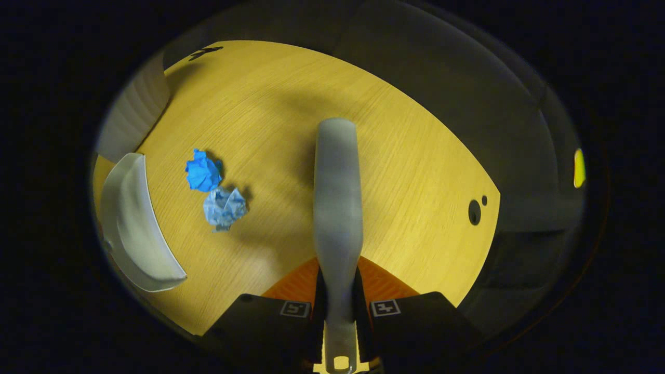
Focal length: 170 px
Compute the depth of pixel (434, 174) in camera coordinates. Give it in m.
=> about 0.199 meters
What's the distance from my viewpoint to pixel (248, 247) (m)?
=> about 0.136 meters
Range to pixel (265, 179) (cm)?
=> about 14.7 centimeters
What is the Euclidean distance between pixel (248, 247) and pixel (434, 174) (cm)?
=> about 24.6 centimeters
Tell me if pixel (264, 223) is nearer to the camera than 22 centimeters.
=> yes
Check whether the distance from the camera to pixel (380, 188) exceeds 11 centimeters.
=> yes
